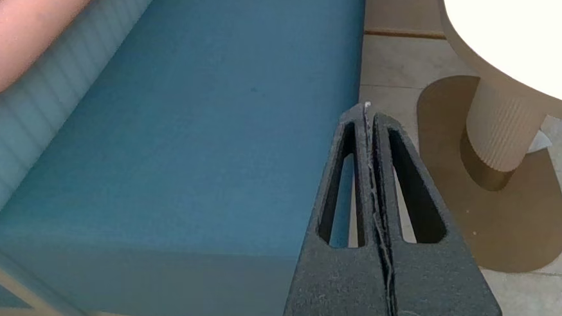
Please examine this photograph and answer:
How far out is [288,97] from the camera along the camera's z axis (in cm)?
78.8

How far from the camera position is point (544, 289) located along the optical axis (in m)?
1.042

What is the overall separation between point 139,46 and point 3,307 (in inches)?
24.28

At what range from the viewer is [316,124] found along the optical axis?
73.7 centimetres

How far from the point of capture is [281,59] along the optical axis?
2.827 ft

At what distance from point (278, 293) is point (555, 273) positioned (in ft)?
2.714

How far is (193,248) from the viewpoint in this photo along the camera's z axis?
0.612 meters

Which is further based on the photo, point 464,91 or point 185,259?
point 464,91

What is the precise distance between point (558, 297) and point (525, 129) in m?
0.442

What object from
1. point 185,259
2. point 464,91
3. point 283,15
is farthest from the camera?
point 464,91

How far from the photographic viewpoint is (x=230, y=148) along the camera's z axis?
72.1 cm

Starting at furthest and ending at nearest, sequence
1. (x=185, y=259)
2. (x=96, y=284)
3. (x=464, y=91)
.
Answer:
(x=464, y=91)
(x=96, y=284)
(x=185, y=259)

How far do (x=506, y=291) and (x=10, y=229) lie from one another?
107.2cm

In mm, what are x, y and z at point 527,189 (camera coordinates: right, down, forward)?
(749, 96, 1211)

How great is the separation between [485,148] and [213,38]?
2.548 feet

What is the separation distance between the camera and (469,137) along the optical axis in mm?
1205

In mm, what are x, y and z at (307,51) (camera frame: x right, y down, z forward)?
(59, -223, 875)

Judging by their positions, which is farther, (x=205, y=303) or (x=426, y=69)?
(x=426, y=69)

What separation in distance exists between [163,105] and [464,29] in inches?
22.26

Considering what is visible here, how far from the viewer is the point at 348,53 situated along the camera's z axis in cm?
87.8

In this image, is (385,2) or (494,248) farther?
(385,2)

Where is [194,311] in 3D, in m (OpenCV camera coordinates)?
(-0.158, 0.288, 0.835)

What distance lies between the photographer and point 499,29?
1.318ft
